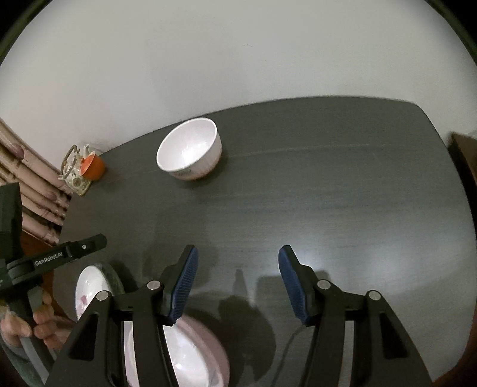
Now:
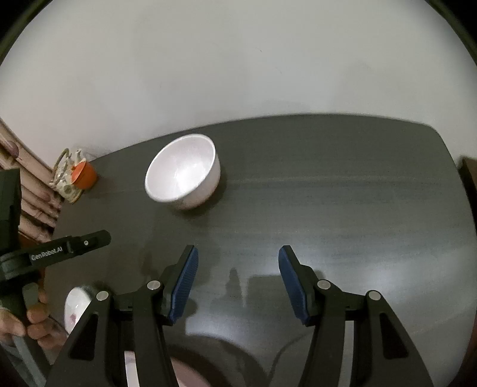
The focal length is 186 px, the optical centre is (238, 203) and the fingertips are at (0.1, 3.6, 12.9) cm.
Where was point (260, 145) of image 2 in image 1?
[256, 125]
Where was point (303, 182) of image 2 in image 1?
[296, 153]
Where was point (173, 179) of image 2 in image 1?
[181, 154]
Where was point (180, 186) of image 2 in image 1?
[186, 159]
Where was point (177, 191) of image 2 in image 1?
[184, 163]
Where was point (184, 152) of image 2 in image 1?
[190, 133]
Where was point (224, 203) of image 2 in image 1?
[226, 175]
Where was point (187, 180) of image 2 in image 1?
[193, 157]
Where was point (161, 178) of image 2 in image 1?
[170, 154]
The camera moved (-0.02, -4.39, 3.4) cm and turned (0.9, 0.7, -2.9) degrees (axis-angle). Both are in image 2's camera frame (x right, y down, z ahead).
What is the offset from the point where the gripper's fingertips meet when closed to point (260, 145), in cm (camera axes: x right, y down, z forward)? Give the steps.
Same point in image 1: (256, 125)
Lens distortion: too large to triangulate
Estimated depth ≈ 30.3 cm
Right of the camera ≈ 3.7 cm
Down from the camera ≈ -9.8 cm
Offset = (right, down, depth) − fingertips = (3.7, -9.8, 30.3) − (0.1, 3.6, 12.9) = (3.6, -13.4, 17.4) cm
Between the fingers? no
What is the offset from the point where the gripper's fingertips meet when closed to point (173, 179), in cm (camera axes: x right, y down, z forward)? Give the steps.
Same point in image 1: (181, 154)
Lens distortion: too large to triangulate
Estimated depth ≈ 28.6 cm
Right of the camera ≈ -10.5 cm
Down from the camera ≈ -3.8 cm
Offset = (right, down, depth) − fingertips = (-10.5, -3.8, 28.6) − (0.1, 3.6, 12.9) = (-10.6, -7.4, 15.7) cm
Between the fingers? no
